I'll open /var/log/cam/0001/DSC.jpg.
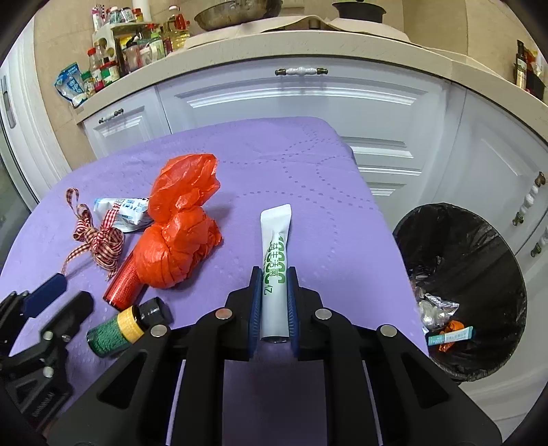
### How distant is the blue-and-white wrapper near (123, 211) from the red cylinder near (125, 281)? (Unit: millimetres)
82

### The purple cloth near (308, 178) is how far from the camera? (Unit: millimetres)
207

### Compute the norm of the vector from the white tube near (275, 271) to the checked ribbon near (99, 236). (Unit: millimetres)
149

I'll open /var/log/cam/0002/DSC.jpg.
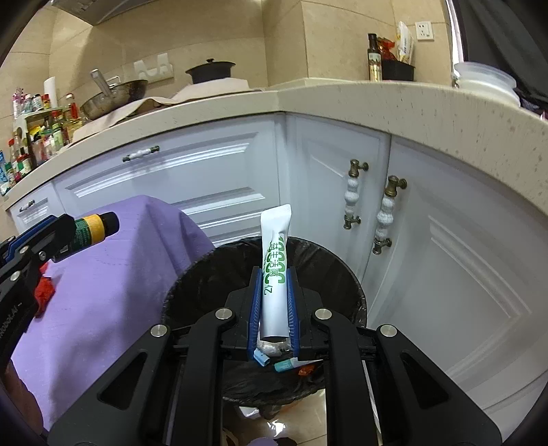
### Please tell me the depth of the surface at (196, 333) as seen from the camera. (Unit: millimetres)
63

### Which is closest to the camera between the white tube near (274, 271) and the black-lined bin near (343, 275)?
white tube

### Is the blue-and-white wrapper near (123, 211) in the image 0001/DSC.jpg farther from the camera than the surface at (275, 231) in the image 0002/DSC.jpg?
yep

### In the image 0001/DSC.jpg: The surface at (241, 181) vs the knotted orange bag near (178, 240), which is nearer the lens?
knotted orange bag near (178, 240)

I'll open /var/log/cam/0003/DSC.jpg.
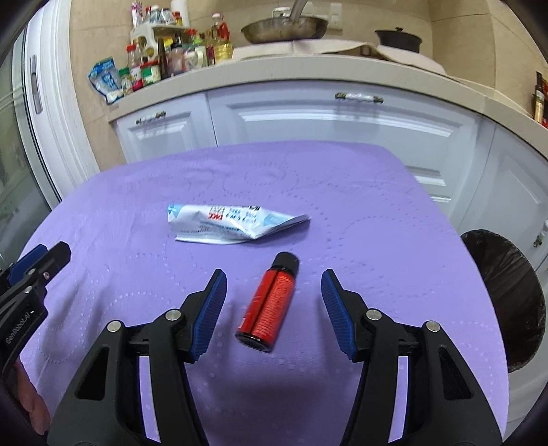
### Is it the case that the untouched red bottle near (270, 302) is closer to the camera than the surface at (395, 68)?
yep

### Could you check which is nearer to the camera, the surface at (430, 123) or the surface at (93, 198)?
surface at (93, 198)

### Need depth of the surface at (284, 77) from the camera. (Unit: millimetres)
410

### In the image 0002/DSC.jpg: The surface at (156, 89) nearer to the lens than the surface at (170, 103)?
nope

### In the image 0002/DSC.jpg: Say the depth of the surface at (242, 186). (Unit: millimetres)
642

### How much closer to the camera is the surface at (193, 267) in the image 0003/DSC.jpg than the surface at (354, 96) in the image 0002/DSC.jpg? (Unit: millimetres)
55

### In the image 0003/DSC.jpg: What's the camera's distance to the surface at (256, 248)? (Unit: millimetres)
183

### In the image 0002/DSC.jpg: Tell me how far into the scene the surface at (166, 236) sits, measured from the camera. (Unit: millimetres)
409

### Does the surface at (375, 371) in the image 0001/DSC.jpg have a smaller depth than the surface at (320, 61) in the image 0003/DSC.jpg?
yep

